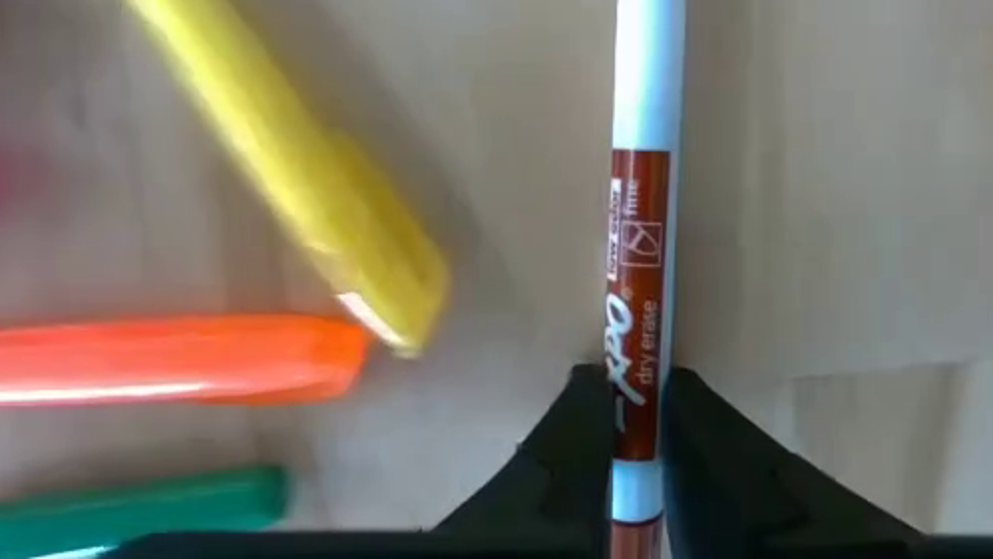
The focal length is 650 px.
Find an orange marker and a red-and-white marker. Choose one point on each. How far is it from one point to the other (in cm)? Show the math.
Orange marker: pixel (225, 359), depth: about 9.0 cm
Red-and-white marker: pixel (641, 217), depth: about 9.2 cm
Difference in the image plane: about 6.2 cm
Depth difference = 9.2 - 9.0 = 0.2 cm
Straight-line distance = sqrt(difference in the image plane^2 + depth difference^2) = sqrt(6.2^2 + 0.2^2) = 6.2 cm
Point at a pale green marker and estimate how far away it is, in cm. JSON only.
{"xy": [48, 532], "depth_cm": 9.4}
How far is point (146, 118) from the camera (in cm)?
8.8
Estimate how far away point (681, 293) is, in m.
0.10
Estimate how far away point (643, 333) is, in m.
0.10
